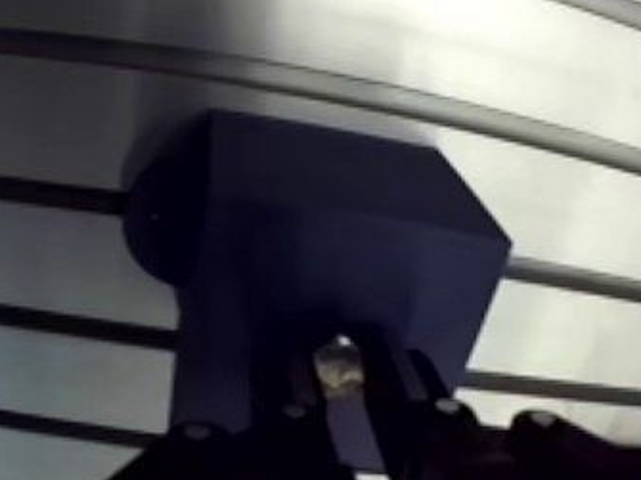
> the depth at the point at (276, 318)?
It's 17.9 cm away.
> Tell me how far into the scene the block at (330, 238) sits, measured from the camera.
It's roughly 17.2 cm from the lens.
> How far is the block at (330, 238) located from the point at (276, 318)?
It's about 2.4 cm.
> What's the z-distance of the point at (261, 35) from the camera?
21.5 cm from the camera.
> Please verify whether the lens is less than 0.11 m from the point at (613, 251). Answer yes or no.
No
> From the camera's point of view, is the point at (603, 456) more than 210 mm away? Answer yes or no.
No
